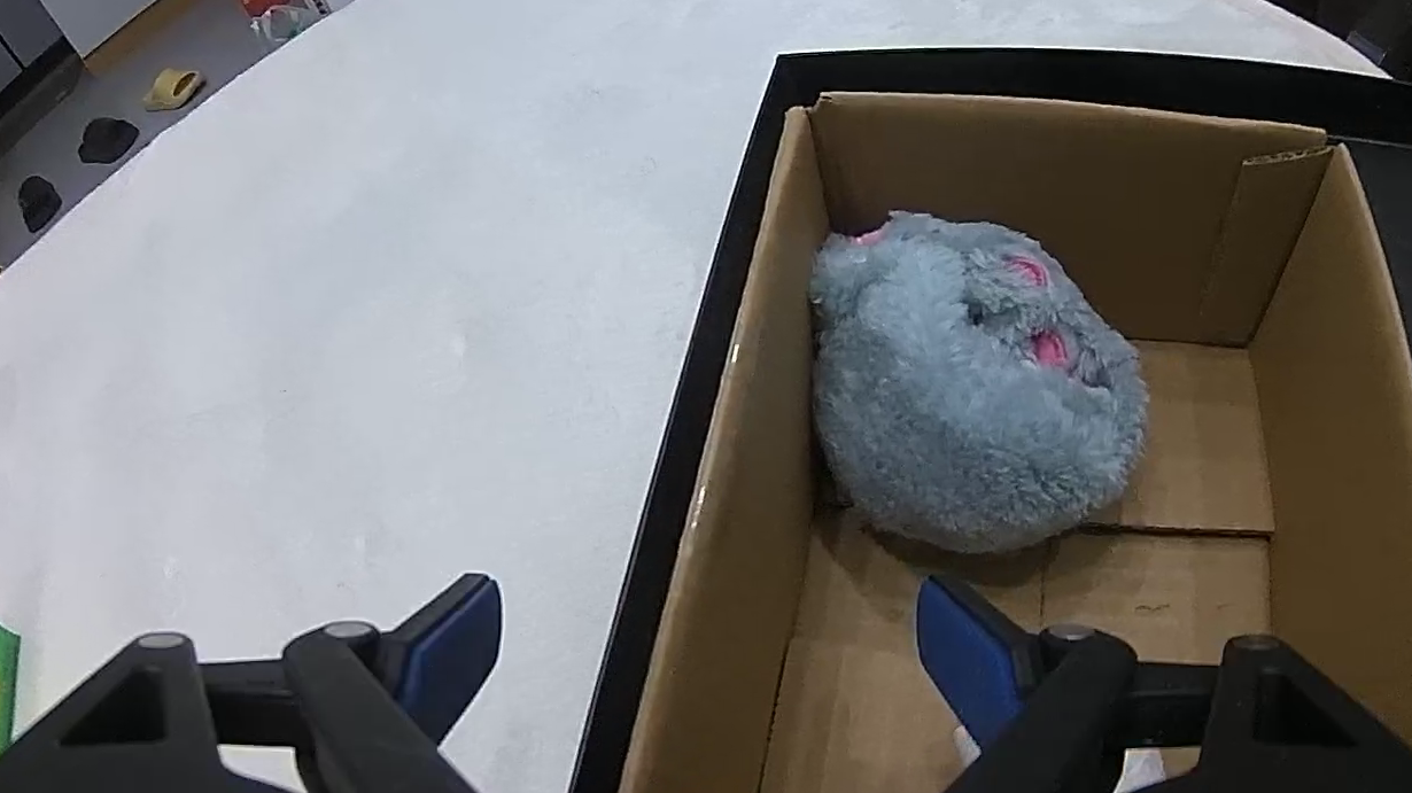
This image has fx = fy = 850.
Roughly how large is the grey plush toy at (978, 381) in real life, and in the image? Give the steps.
True span ≈ 8.5 cm
Endpoints: (974, 221), (984, 554)
Span in pixels = √((984 − 974)² + (554 − 221)²) = 333 px
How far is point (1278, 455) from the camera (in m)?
0.213
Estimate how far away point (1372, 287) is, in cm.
15.5
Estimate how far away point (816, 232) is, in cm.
23.0
